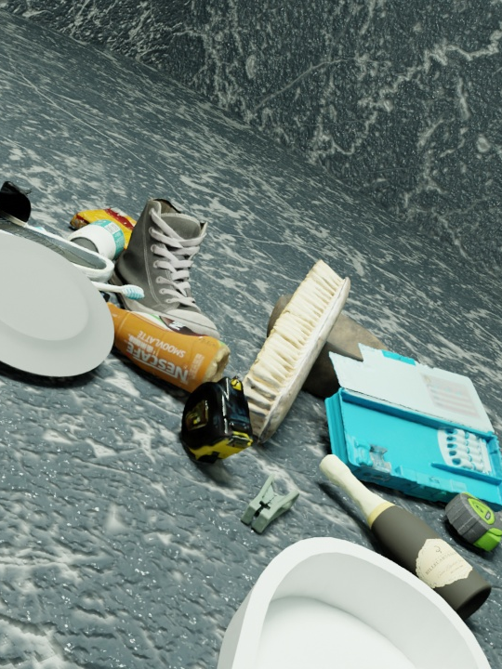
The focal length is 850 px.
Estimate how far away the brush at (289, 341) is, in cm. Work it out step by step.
Opposite edges: (348, 278), (258, 441)
True size across the view ≈ 19.9 cm
Size in pixels = √((348 − 258)² + (441 − 278)²) = 186 px
Depth = focal length × true size / size in pixels = 850 × 19.9 / 186 = 90.9 cm
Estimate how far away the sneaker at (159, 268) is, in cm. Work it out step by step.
Opposite edges: (171, 202), (171, 328)
True size across the view ≈ 14.4 cm
Size in pixels = 328 − 202 = 126 px
Depth = focal length × true size / size in pixels = 850 × 14.4 / 126 = 97.1 cm
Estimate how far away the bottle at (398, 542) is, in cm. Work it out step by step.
Opposite edges: (319, 464), (482, 604)
True size across the view ≈ 19.2 cm
Size in pixels = √((482 − 319)² + (604 − 464)²) = 215 px
Depth = focal length × true size / size in pixels = 850 × 19.2 / 215 = 75.9 cm
